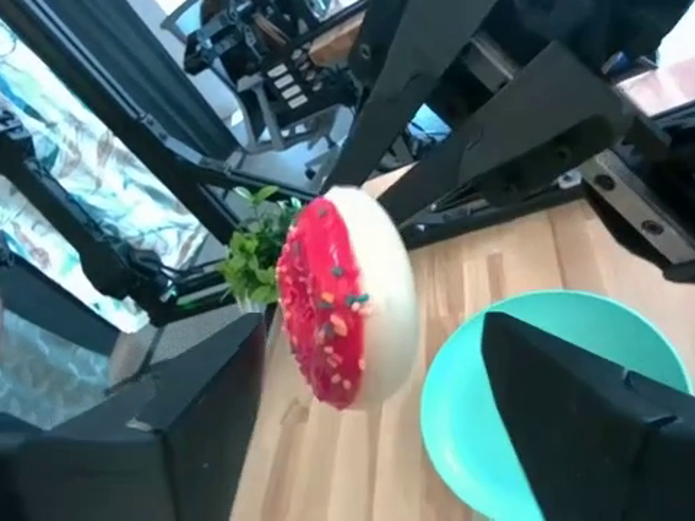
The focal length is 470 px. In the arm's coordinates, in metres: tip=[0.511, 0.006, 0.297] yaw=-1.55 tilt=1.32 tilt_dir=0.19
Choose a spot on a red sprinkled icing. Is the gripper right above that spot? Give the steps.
Red sprinkled icing: pixel (330, 303)
Where the gripper would land: (385, 338)
Gap right in the picture ≈ 0.000 m
Gap up in the picture ≈ -0.007 m (measured in the arm's xy plane; from this camera angle, the point appears above the landing spot)
Picture right, in the arm's axes = (cos(yaw), sin(yaw)) = (cos(-1.55), sin(-1.55)) = (0.021, -1.000)
Picture up, in the arm's axes = (-sin(yaw), cos(yaw)) = (1.000, 0.021)
Move = gap right × picture right + gap up × picture up = 0.000 × (0.021, -1.000) + (-0.007) × (1.000, 0.021) = (-0.007, 0.000) m
Goal = tip + move = (0.511, 0.006) + (-0.007, 0.000) = (0.504, 0.006) m
Distance to move = √((-0.007)² + 0.000²) = 0.007 m
Lined up (within 0.02 m)? 0.007 < 0.02, so yes
